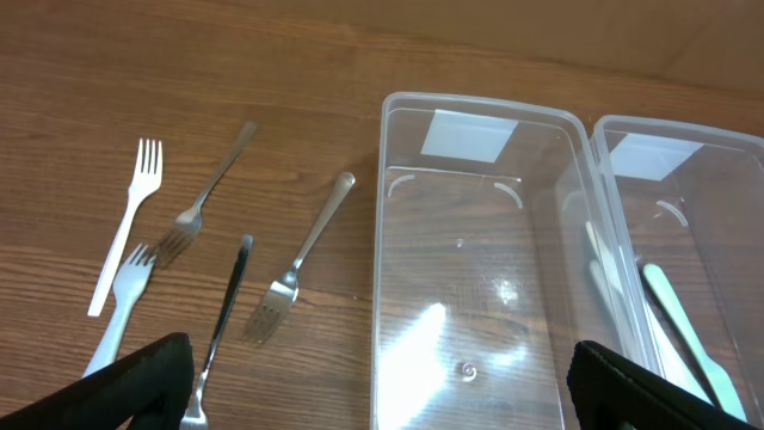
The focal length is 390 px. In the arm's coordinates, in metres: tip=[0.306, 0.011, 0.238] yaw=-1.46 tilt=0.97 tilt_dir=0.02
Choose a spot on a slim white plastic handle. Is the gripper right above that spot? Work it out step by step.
Slim white plastic handle: at (110, 346)
Spot straight below the gripper: (340, 405)
Gap right in the image ≈ -0.184 m
Gap up in the image ≈ 0.039 m
Image right, in the arm's axes = (cos(yaw), sin(yaw)) = (cos(-1.46), sin(-1.46)) = (0.111, -0.994)
Image up, in the arm's axes = (-sin(yaw), cos(yaw)) = (0.994, 0.111)
Move = gap right * image right + gap up * image up = -0.184 * (0.111, -0.994) + 0.039 * (0.994, 0.111) = (0.018, 0.187) m
New position = tip + move = (0.306, 0.011) + (0.018, 0.187) = (0.324, 0.198) m
Length of the move = sqrt(0.018^2 + 0.187^2) = 0.188 m
Lined up (within 0.02 m)? 0.188 >= 0.02, so no
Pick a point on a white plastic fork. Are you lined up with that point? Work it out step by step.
White plastic fork: at (147, 177)
Spot straight below the gripper: (340, 405)
Gap right in the image ≈ -0.201 m
Gap up in the image ≈ 0.199 m
Image right, in the arm's axes = (cos(yaw), sin(yaw)) = (cos(-1.46), sin(-1.46)) = (0.111, -0.994)
Image up, in the arm's axes = (-sin(yaw), cos(yaw)) = (0.994, 0.111)
Move = gap right * image right + gap up * image up = -0.201 * (0.111, -0.994) + 0.199 * (0.994, 0.111) = (0.175, 0.222) m
New position = tip + move = (0.306, 0.011) + (0.175, 0.222) = (0.481, 0.233) m
Length of the move = sqrt(0.175^2 + 0.222^2) = 0.283 m
Lined up (within 0.02 m)? 0.283 >= 0.02, so no
